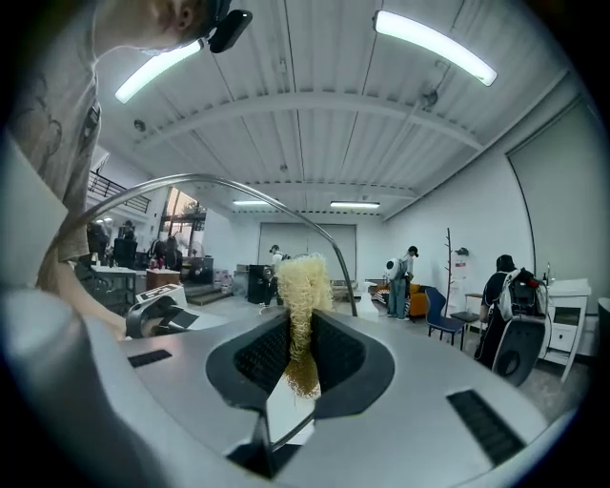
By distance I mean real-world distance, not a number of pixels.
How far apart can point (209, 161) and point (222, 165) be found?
0.914 ft

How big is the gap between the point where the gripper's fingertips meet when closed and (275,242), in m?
4.69

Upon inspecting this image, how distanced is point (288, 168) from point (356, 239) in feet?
10.11

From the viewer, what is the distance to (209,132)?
1.67 m

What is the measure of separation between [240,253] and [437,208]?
558.0 centimetres

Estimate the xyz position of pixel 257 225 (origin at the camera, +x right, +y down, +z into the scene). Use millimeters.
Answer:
(-1566, -501, 4740)

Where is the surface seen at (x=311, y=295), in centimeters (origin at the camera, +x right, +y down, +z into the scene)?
(0.5, 3.9, 9.6)

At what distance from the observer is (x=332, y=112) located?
4.712ft

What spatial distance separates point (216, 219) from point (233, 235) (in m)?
0.98

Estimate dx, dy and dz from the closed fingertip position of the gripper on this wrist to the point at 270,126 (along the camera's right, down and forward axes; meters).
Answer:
(-0.465, -1.647, 1.572)

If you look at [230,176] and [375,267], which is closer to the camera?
[230,176]

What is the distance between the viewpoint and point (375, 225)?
4520 millimetres

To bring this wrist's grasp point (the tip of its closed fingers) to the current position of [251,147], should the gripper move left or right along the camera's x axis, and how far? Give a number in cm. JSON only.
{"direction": "left", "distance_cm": 87.4}

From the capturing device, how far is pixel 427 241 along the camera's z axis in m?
2.62

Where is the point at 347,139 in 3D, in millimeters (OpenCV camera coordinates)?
(650, -1508, 1854)

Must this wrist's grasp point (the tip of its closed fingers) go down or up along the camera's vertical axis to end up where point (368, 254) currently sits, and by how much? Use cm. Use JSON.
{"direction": "down", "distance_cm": 42.3}

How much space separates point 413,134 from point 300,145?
172.6 cm

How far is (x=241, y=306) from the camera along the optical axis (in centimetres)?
326.8

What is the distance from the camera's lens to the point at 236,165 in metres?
2.54

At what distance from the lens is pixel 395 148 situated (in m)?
1.84

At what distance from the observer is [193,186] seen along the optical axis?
308.5 centimetres

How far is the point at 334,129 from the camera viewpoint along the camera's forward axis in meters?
1.69

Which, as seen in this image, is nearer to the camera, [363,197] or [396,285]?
[396,285]

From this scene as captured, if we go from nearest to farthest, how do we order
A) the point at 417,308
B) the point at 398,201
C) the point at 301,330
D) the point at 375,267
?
1. the point at 301,330
2. the point at 417,308
3. the point at 398,201
4. the point at 375,267

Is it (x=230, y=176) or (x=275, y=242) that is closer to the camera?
(x=230, y=176)

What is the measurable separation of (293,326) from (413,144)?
2809 millimetres

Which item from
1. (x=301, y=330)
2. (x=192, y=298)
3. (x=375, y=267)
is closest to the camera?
(x=301, y=330)
